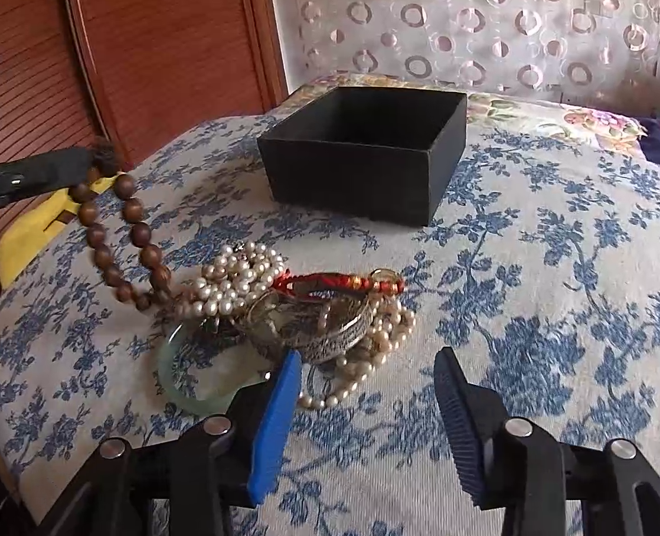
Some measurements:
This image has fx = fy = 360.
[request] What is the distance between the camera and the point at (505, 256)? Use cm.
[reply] 21 centimetres, roughly.
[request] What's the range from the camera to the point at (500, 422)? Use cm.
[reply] The depth is 7 centimetres.
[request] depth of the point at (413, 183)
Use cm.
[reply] I'd estimate 22 centimetres.
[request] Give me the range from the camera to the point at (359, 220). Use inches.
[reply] 10 inches or so.
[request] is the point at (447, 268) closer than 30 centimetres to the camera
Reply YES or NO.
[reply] YES
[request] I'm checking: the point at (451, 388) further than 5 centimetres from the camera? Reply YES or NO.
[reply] YES
